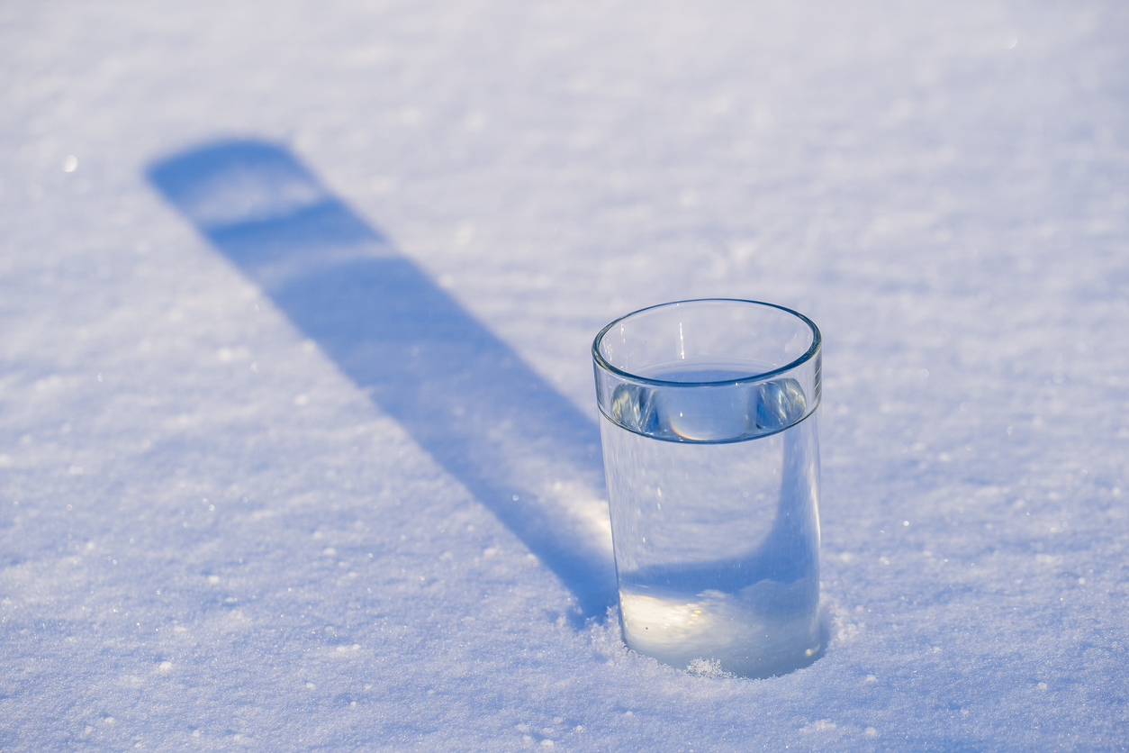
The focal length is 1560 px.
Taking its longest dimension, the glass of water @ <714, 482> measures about 0.11 m.
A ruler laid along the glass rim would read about 0.07 m.
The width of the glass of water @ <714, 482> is 0.06 m.
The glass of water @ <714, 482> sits 0.47 m from the camera.
